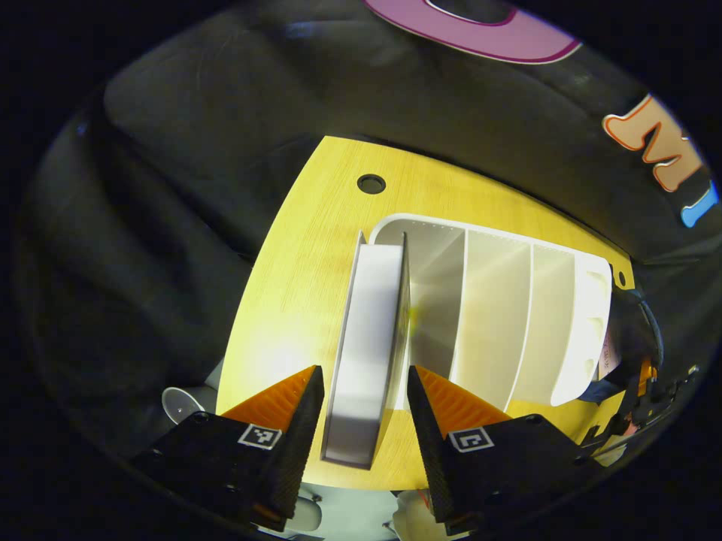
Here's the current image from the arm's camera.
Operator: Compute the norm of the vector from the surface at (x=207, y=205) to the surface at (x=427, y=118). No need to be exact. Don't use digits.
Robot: Fifty-five centimetres
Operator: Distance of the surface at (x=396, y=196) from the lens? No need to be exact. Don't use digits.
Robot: Forty-five centimetres
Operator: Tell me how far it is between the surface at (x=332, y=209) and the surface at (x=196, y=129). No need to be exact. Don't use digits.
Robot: Thirty-three centimetres
